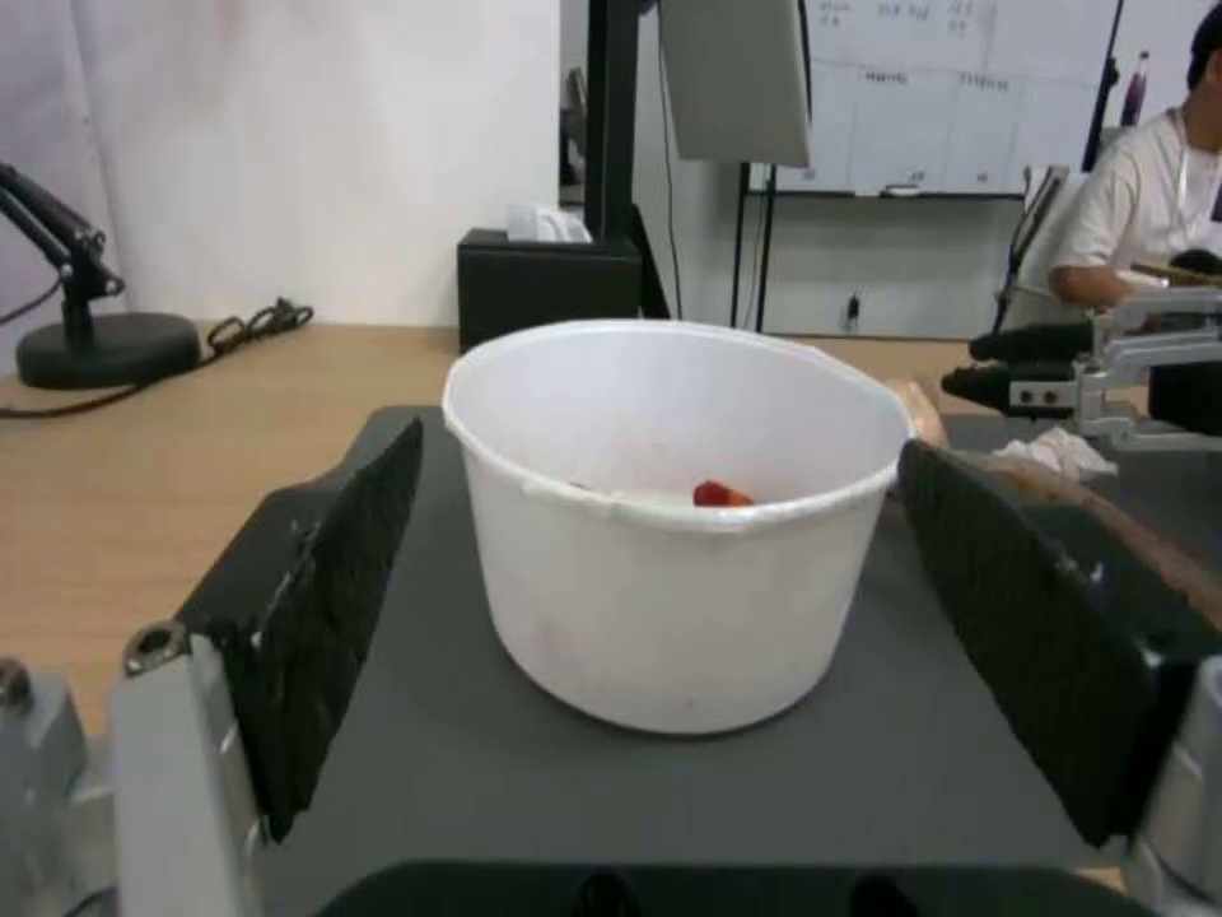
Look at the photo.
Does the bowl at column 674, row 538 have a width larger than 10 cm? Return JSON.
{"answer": true}

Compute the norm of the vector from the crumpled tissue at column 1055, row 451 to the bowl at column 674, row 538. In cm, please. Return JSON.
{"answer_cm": 38.7}

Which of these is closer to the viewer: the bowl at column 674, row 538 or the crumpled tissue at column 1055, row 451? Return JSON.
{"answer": "bowl"}

